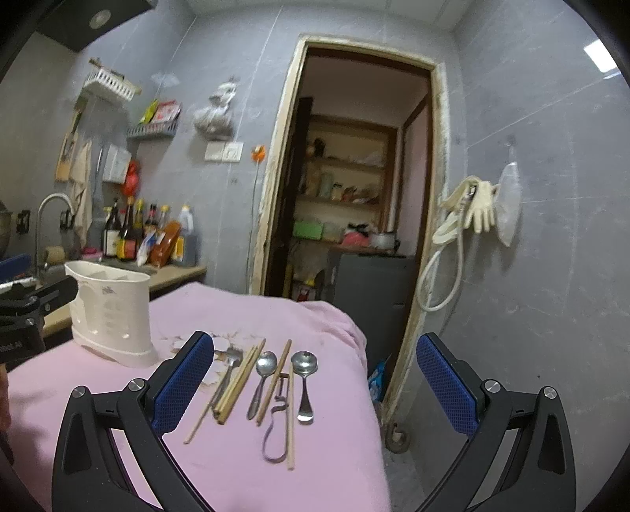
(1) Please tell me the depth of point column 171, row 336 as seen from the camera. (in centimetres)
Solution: 37.4 centimetres.
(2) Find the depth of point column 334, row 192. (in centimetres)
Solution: 218.9 centimetres.
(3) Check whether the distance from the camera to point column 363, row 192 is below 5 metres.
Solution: Yes.
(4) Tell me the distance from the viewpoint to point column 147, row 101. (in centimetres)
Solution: 83.8 centimetres.
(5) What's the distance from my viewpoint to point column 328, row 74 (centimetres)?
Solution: 154.0 centimetres.
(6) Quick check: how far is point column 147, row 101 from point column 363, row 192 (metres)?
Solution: 1.930 metres.
